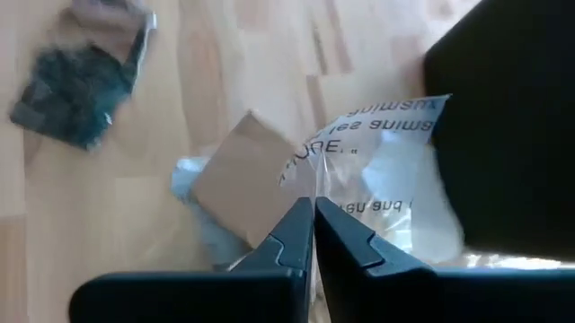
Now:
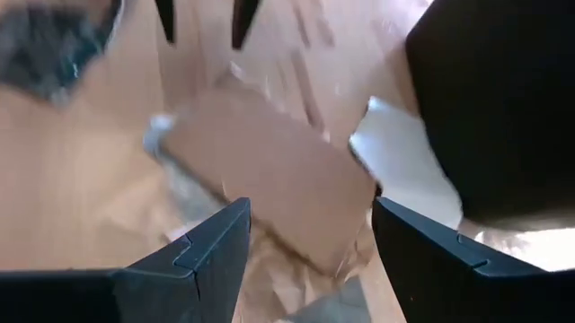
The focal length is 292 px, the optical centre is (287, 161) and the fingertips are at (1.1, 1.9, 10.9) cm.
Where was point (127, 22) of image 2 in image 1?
[149, 58]
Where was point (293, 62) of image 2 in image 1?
[309, 90]
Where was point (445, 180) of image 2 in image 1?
[448, 211]
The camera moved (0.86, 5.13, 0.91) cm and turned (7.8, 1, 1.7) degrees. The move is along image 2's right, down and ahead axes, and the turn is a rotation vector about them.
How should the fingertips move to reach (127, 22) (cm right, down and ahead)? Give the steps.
In image 1: (149, 58)
Lens distortion: small
Without the rotation = (149, 58) rotated by (-7.8, -1, -1.7) degrees = (146, 104)
Disparity in y = 104 - 22 = 82 px
Pixels from centre = 104 - 161 = -57 px
Depth = (focal length * move down - pixels from centre * move ahead) / disparity = (292 * 5.13 - (-57) * 0.91) / 82 = (1497.96 - (-51.87)) / 82 = 1549.83 / 82 = 18.9 cm
Right of the camera: about -10.5 cm
Down from the camera: about -9.1 cm
Offset = (right, down, depth) - fingertips = (-10.5, -9.1, 18.9) - (1.1, 1.9, 10.9) = (-11.6, -11.0, 8.0) cm
Between the fingers? no
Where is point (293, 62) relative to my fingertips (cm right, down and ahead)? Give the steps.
In image 1: (309, 90)
Lens distortion: small
Without the rotation = (309, 90) rotated by (-7.8, -1, -1.7) degrees = (302, 131)
Disparity in y = 131 - 62 = 69 px
Pixels from centre = 131 - 161 = -30 px
Depth = (focal length * move down - pixels from centre * move ahead) / disparity = (292 * 5.13 - (-30) * 0.91) / 69 = (1497.96 - (-27.3)) / 69 = 1525.26 / 69 = 22.1 cm
Right of the camera = (x - centre x) * depth / focal length = (293 - 287) * 22.1 / 292 = 0.5 cm
Down from the camera = (y - centre y) * depth / focal length = (62 - 161) * 22.1 / 292 = -7.5 cm
Offset = (right, down, depth) - fingertips = (0.5, -7.5, 22.1) - (1.1, 1.9, 10.9) = (-0.6, -9.4, 11.2) cm
Between the fingers? no
